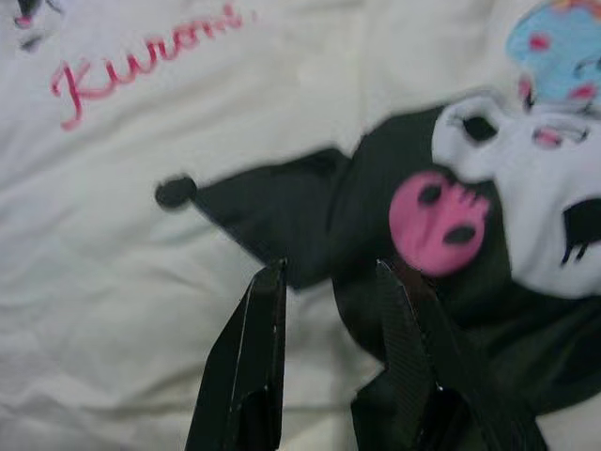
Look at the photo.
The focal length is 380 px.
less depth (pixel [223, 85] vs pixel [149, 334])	pixel [149, 334]
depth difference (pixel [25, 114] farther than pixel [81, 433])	6.0 centimeters
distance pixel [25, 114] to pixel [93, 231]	11.4 centimeters
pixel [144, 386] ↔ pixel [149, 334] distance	2.3 centimeters
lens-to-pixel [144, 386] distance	16.6 centimeters
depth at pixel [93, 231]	17.8 centimeters
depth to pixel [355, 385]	15.9 centimeters
